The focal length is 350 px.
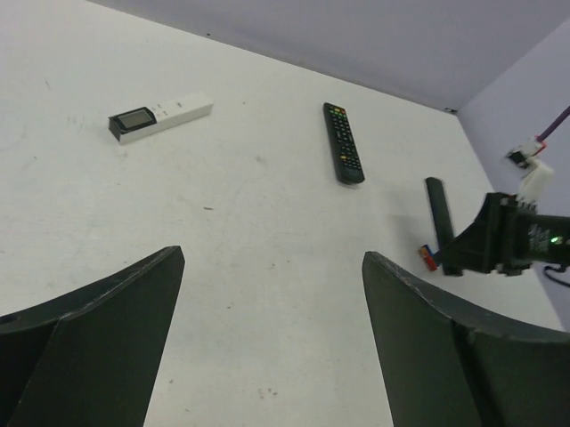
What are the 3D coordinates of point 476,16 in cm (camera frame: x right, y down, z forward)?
(40.2, -41.8, 71.8)

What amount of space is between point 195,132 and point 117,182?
14.3cm

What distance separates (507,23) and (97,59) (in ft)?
2.648

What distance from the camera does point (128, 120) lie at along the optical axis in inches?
17.30

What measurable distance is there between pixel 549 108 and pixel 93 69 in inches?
35.44

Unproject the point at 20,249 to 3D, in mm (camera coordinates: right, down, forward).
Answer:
(-259, 32, 342)

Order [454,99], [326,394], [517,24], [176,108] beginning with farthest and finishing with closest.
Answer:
[454,99] → [517,24] → [176,108] → [326,394]

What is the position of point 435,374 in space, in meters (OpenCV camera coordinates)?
(0.035, 0.036, 0.079)

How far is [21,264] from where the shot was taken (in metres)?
0.336

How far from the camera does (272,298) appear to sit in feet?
1.446

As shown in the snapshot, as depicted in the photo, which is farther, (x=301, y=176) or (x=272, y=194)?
(x=301, y=176)

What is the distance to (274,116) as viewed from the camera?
1.985 ft

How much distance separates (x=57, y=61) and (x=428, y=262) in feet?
2.083

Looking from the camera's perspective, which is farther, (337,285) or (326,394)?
(337,285)

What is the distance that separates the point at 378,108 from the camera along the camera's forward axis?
0.772 m

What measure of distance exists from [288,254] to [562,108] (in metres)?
0.710

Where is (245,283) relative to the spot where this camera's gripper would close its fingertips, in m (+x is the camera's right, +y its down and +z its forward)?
(-0.042, 0.064, 0.285)

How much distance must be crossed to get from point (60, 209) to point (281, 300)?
0.902 feet

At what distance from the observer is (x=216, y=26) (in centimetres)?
66.3

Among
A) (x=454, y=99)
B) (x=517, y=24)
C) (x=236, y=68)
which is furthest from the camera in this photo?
(x=454, y=99)

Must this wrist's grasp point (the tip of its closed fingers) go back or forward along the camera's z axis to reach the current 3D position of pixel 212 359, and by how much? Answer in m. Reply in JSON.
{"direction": "forward", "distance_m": 0.225}

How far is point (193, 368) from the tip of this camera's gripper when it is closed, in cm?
27.0

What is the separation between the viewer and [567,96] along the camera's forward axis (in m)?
0.736

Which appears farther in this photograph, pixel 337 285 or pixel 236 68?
pixel 236 68

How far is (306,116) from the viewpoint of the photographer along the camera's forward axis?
2.120 feet

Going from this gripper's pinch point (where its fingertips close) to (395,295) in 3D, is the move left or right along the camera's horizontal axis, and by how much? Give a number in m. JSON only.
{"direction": "right", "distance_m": 0.039}

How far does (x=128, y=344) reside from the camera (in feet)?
0.337
